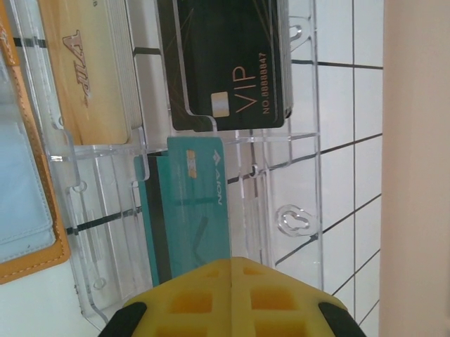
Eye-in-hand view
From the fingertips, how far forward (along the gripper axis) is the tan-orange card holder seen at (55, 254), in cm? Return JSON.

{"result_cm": 3.9}

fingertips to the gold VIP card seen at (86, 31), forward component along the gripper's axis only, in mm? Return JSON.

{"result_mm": 62}

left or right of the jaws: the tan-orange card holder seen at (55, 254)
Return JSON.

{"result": "left"}

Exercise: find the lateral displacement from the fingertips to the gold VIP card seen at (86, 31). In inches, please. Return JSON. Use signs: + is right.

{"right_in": -2.4}

